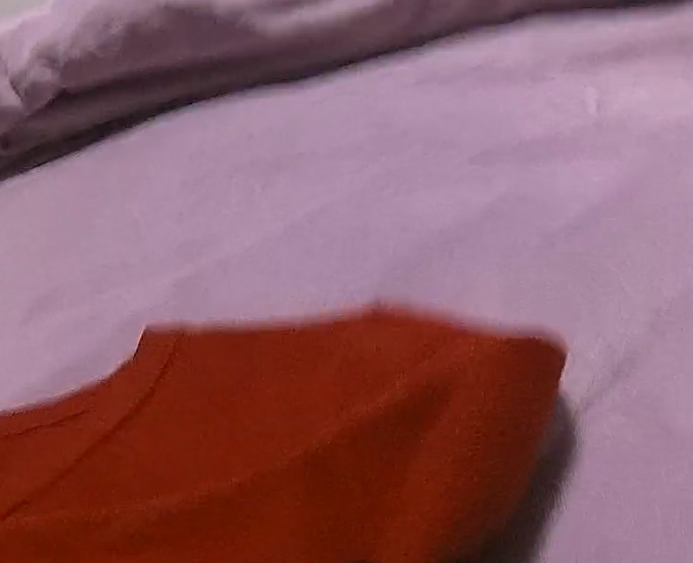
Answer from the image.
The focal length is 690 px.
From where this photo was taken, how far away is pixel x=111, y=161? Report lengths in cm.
Roughly 60.6 cm.

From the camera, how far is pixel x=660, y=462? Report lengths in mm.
Its depth is about 176 mm.

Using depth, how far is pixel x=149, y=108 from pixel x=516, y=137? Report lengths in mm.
About 461 mm.

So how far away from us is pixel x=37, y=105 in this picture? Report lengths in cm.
About 69.8 cm from the camera.

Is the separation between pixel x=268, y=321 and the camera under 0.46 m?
yes

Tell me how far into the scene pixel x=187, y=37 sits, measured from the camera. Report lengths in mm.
It's 648 mm away.

